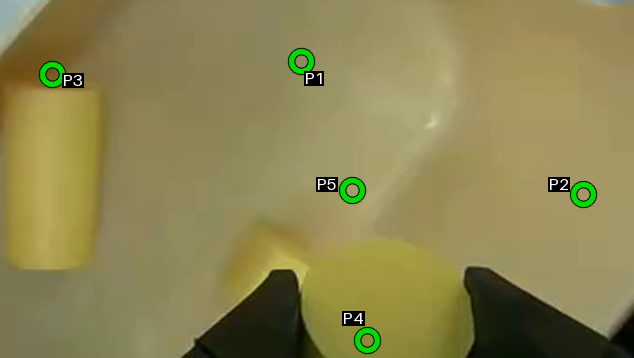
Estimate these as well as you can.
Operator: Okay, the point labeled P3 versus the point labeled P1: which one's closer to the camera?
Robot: The point labeled P3
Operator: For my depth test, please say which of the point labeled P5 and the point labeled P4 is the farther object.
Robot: The point labeled P5
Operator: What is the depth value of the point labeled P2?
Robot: 242 millimetres
